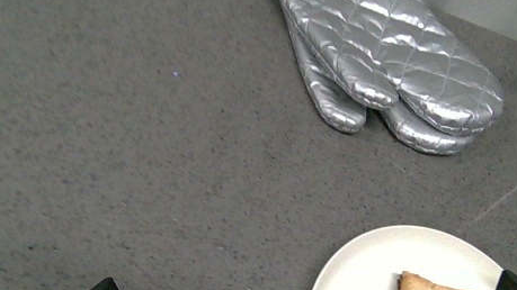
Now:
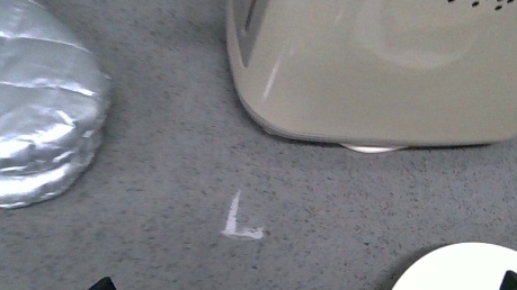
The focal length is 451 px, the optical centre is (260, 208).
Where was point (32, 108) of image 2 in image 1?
[471, 97]
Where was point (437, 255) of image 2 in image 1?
out of view
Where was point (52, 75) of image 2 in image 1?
[480, 83]
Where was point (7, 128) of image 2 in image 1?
[457, 103]
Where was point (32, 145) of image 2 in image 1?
[469, 116]
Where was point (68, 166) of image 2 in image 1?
[467, 138]
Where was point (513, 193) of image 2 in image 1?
out of view
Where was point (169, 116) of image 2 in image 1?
[510, 133]
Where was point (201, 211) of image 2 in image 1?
out of view
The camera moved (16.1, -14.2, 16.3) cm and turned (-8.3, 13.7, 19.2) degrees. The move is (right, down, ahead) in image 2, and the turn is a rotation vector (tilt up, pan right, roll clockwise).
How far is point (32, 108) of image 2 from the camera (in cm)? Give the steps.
In image 1: (471, 97)
Lens distortion: small
Corrected for the turn = (471, 97) rotated by (8.3, -13.7, -19.2) degrees = (303, -10)
Shift in x = 303 - 32 = 271 px
Pixels from centre = 303 - 260 = 43 px
Depth = (focal length * move right - pixels from centre * move ahead) / shift = (451 * 16.1 - 43 * 16.3) / 271 = (7261.1 - 700.9) / 271 = 6560.2 / 271 = 24.2 cm
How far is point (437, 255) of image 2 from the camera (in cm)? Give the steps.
In image 1: out of view, so can't triangulate
Estimated depth ≈ 30.6 cm
